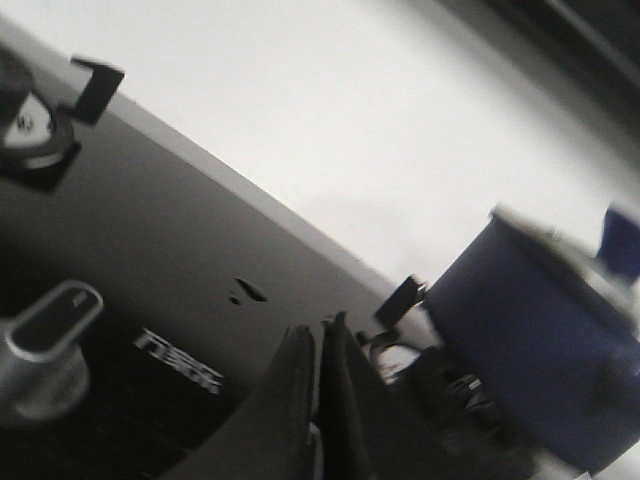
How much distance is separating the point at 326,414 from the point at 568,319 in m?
0.226

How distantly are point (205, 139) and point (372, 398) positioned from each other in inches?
20.98

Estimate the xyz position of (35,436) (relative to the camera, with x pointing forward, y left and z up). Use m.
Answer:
(0.167, 0.096, -0.073)

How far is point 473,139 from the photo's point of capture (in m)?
0.580

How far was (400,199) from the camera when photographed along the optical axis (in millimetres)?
603

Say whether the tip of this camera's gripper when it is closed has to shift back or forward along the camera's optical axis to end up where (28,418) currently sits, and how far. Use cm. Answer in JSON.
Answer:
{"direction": "forward", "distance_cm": 4.0}

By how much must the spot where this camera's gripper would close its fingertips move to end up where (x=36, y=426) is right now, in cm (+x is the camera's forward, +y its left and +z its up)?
(4.6, 9.2, -3.4)

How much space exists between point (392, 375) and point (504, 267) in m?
0.131

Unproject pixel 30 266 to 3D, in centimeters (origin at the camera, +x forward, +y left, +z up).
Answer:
(23.8, 13.8, -2.2)

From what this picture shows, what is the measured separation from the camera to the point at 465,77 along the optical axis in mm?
558

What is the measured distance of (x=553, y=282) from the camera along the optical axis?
282mm

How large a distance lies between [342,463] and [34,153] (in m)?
0.318

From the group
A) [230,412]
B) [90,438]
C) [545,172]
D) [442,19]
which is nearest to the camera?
[90,438]

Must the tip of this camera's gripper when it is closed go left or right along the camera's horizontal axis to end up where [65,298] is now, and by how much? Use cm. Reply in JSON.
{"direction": "left", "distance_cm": 8.8}

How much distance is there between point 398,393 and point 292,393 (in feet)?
0.939

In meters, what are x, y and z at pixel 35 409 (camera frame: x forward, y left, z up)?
(0.158, 0.091, -0.060)

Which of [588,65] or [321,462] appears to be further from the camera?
[588,65]

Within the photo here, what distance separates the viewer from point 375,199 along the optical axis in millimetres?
602

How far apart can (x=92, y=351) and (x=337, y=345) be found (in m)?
0.155

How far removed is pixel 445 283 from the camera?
345 millimetres

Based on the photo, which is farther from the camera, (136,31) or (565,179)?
(565,179)

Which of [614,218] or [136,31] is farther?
[136,31]

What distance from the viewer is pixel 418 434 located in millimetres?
71

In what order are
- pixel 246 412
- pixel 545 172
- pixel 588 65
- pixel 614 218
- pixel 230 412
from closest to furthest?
1. pixel 246 412
2. pixel 230 412
3. pixel 614 218
4. pixel 588 65
5. pixel 545 172

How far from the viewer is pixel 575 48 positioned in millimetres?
487

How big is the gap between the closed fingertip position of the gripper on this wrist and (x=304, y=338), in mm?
17

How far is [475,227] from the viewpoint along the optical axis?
61.5 cm
